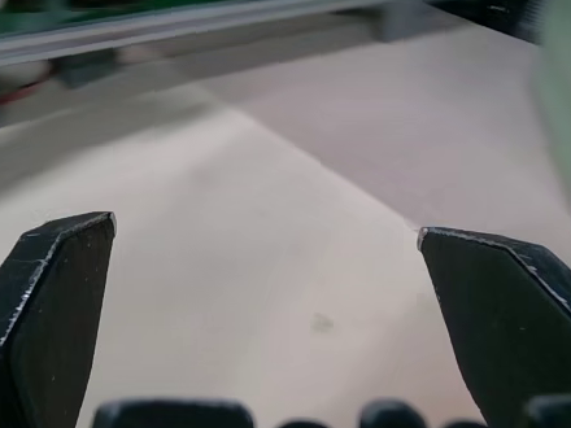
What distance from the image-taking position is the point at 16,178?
341mm

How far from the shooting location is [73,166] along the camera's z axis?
359 millimetres

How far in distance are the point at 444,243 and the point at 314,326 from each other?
185mm

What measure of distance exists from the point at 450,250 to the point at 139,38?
388mm

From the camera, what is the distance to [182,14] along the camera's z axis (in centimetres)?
43.1

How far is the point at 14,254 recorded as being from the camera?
6.8 centimetres

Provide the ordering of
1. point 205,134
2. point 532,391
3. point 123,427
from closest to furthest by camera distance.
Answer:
point 123,427, point 532,391, point 205,134

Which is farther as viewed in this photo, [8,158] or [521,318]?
[8,158]

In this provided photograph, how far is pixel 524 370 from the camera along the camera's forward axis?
0.076 meters

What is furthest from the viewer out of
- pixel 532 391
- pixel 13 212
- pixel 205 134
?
pixel 205 134

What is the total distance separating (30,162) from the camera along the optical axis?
35.7 cm

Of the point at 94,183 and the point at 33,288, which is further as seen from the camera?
the point at 94,183

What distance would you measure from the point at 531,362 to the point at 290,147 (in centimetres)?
34.9

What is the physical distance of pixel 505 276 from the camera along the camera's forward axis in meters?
0.080

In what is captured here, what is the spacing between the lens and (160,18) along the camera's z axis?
421 millimetres

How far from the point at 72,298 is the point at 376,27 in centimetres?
59.3

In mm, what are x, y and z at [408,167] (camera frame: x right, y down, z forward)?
(95, -36, 410)

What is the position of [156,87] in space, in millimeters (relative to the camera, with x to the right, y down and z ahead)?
(-119, -117, 462)

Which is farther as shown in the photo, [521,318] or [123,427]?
[521,318]

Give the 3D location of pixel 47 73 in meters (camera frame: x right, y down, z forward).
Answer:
(-0.216, -0.129, 0.445)

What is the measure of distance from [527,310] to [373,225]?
0.277 meters

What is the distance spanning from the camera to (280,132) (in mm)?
428

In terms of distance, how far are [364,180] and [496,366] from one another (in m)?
0.311
